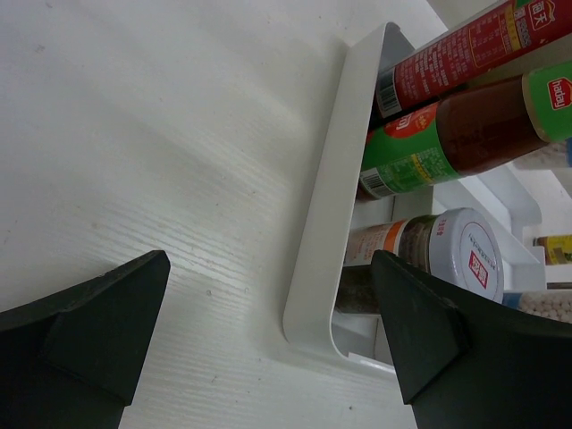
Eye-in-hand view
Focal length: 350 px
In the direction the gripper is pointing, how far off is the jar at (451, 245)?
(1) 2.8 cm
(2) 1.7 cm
2
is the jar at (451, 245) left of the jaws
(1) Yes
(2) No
2
